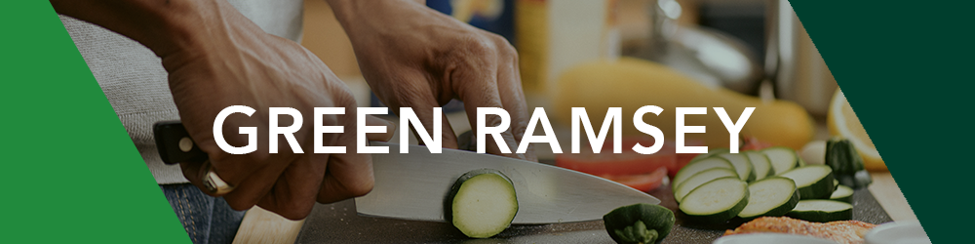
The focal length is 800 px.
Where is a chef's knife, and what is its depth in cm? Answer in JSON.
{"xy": [438, 173], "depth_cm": 49.5}
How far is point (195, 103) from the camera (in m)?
0.425
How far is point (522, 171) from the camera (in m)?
0.505
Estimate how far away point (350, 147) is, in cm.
46.5
